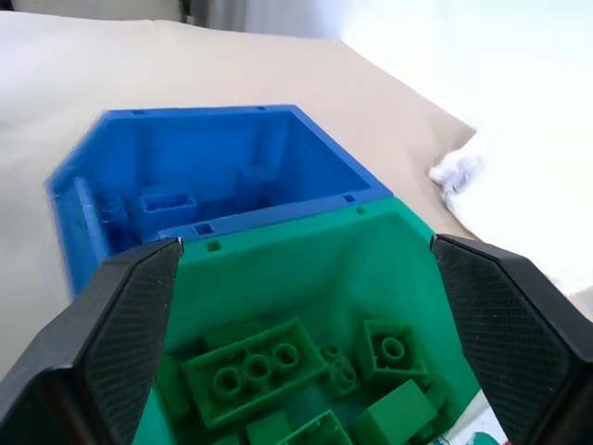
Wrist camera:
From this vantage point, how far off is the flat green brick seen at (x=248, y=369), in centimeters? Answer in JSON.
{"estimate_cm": 17.3}
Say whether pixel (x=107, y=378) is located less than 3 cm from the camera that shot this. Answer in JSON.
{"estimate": false}
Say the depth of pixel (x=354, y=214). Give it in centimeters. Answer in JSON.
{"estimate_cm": 19.2}
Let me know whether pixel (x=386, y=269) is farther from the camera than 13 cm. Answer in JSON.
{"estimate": true}
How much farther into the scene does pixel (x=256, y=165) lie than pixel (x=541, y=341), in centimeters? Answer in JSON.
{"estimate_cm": 21.9}
